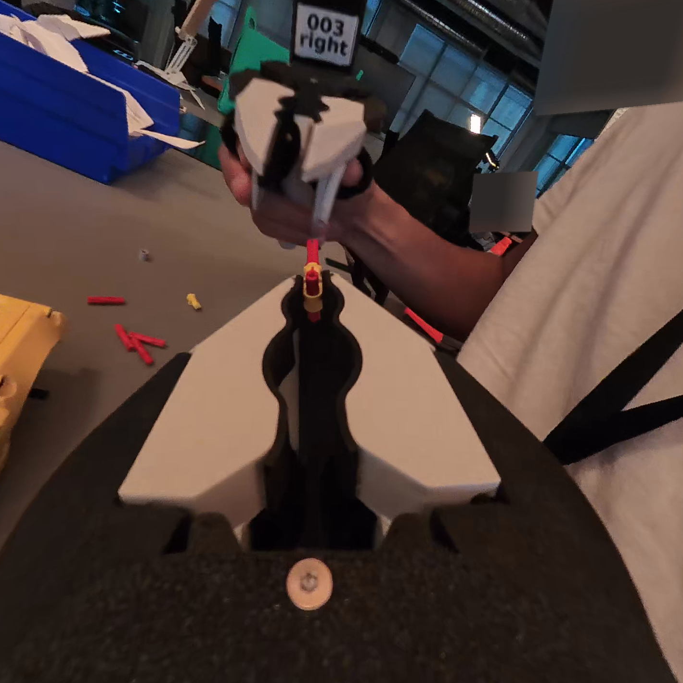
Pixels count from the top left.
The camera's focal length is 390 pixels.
**I'd like the distance from the camera to the grey table at pixel (32,232). Give it in millimeters.**
The photo places the grey table at pixel (32,232) at a depth of 286 millimetres.

**What distance separates the grey table at pixel (32,232) from the small yellow connector at pixel (312,297), in millimeters?**
Measured point to point, the grey table at pixel (32,232) and the small yellow connector at pixel (312,297) are 289 millimetres apart.

**Tell me the depth offset from the spot at (446,678) to the spot at (346,317). Give it in millimeters.**
Measured from the camera, the spot at (346,317) sits behind the spot at (446,678) by 63 millimetres.

**What's the camera's distance to the spot at (41,479), in millimeters?**
The estimated depth of the spot at (41,479) from the camera is 166 millimetres.

**Checking: how far is the small yellow connector at pixel (312,297) from my camera right now, in millimeters?**
The distance between the lens and the small yellow connector at pixel (312,297) is 133 millimetres.

**From this vantage point, how far off is the spot at (277,376), in millimeters?**
The estimated depth of the spot at (277,376) from the camera is 97 millimetres.

